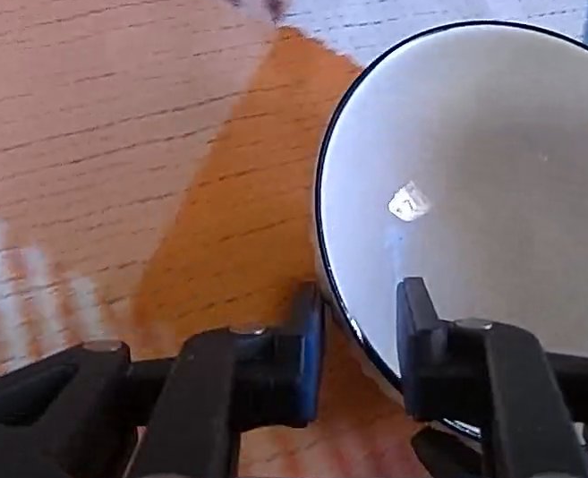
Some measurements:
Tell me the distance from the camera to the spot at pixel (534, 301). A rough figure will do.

18 centimetres.

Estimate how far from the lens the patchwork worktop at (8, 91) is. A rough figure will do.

23 centimetres.

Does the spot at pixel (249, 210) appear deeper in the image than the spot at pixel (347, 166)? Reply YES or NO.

YES.

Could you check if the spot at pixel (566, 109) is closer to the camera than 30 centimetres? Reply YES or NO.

YES.

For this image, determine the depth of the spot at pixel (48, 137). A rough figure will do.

23 centimetres.

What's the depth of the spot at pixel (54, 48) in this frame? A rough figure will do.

24 centimetres.

